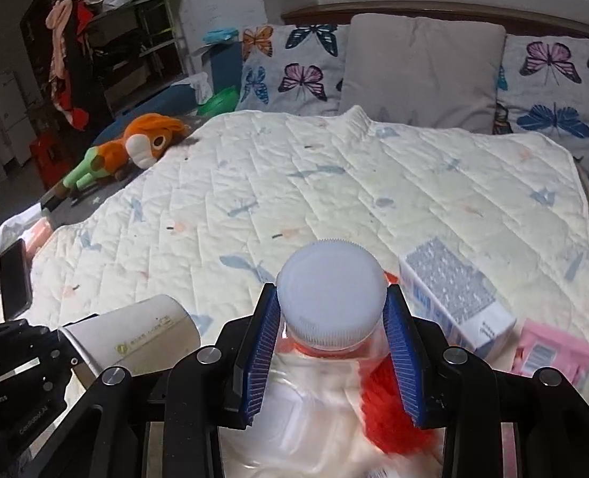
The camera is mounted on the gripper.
Q1. Would you say the ribbed white cap at (331, 298) sits under 20 cm away from the camera?
A1. Yes.

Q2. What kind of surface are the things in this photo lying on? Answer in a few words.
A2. A quilted bed cover

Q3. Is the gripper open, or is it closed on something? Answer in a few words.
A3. Closed on an object

Q4. Estimate the real-world distance between point (220, 230) and the ribbed white cap at (331, 298). Give it in cm. Reply in plain English.
A4. The distance of point (220, 230) from the ribbed white cap at (331, 298) is about 35.5 cm.

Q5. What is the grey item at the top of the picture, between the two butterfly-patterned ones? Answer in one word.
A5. Pillow

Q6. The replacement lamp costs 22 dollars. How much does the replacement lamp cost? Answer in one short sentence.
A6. The replacement lamp costs 22 dollars.

